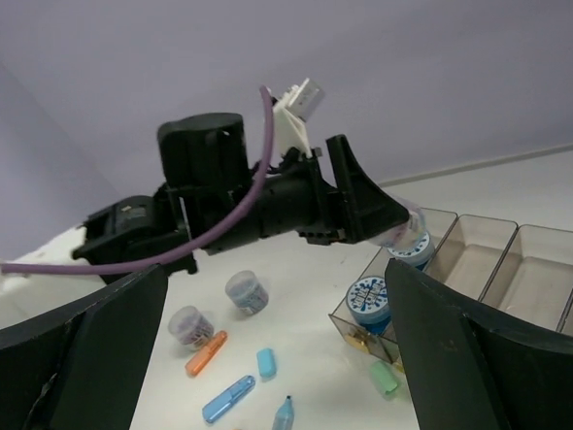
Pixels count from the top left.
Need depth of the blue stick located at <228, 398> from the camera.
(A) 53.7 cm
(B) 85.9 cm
(A) 53.7 cm
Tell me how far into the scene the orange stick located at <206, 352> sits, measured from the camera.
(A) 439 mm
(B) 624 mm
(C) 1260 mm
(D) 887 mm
(B) 624 mm
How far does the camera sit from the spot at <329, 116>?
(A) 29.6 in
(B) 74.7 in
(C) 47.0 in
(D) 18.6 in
(A) 29.6 in
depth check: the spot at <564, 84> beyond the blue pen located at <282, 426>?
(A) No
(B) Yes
(B) Yes
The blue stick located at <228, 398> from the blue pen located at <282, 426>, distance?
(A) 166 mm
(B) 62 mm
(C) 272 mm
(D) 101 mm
(D) 101 mm
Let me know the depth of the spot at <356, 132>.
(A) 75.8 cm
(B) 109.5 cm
(A) 75.8 cm
